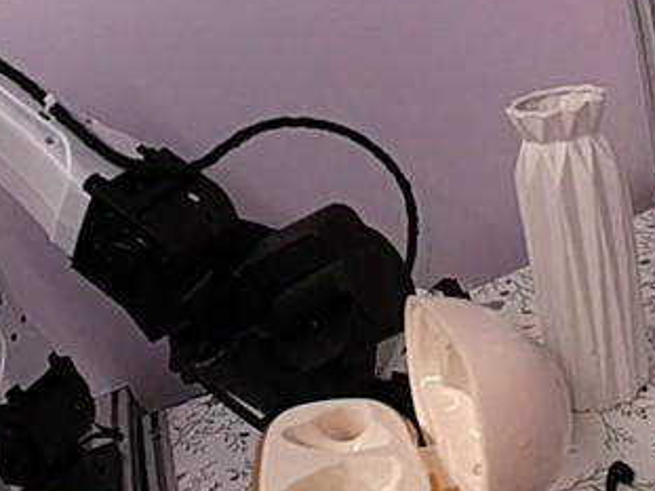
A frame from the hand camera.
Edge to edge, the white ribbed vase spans seventy-four millimetres.
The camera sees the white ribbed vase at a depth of four hundred sixty-two millimetres.
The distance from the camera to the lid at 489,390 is seventy-eight millimetres.
